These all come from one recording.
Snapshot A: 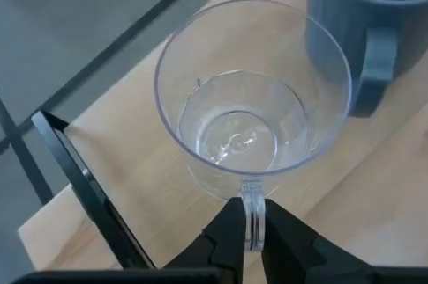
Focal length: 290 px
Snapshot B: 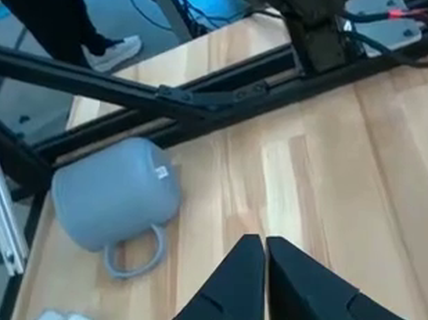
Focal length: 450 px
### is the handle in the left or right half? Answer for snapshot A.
Right

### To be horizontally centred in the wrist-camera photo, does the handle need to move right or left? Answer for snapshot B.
Right

